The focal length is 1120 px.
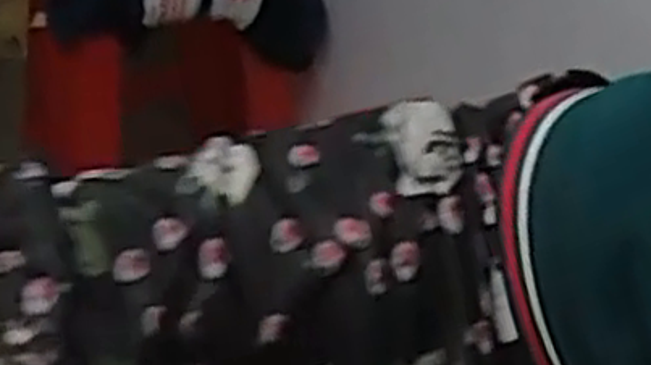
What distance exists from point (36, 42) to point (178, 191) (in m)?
1.240

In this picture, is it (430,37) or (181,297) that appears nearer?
(181,297)

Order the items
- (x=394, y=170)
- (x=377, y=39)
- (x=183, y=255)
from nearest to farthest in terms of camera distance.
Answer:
(x=183, y=255) < (x=394, y=170) < (x=377, y=39)

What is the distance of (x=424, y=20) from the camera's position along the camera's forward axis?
4.549 feet

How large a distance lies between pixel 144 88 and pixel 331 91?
25.5 cm

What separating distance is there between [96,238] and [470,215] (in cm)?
9.8

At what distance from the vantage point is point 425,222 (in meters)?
0.299

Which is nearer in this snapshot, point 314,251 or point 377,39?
point 314,251

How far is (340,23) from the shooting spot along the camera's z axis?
139.6 centimetres

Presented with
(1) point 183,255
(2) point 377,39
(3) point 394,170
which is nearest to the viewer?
(1) point 183,255

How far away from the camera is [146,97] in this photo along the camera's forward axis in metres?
1.465

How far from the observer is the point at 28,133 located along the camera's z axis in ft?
5.339

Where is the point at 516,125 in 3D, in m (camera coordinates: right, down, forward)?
(0.050, -0.015, 0.304)

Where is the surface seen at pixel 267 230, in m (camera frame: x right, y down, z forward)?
(-0.015, 0.012, 0.281)

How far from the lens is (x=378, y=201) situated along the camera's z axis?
0.290 m

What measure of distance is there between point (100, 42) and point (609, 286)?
1.270 m

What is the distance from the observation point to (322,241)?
0.934 ft

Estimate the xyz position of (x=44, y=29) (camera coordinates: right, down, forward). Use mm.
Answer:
(-367, -199, 1437)

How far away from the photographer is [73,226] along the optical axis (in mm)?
268

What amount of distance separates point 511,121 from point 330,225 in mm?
58

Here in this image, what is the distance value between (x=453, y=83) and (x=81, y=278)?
128.0 cm

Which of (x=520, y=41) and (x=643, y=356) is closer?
(x=643, y=356)

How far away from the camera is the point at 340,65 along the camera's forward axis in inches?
58.44
